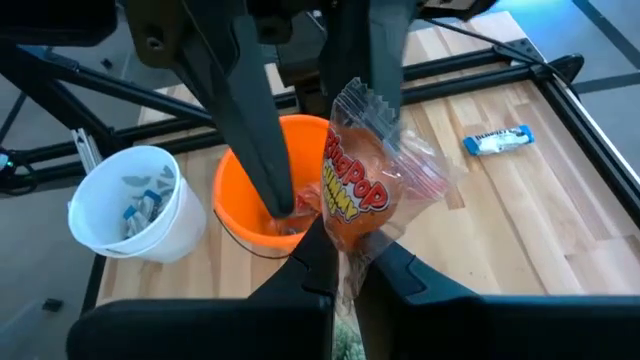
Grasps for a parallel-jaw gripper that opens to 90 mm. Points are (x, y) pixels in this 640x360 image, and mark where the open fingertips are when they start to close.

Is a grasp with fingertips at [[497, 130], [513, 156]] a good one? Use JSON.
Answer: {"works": true}

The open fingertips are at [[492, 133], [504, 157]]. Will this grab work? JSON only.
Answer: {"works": true}

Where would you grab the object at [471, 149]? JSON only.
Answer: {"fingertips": [[491, 130], [508, 158]]}

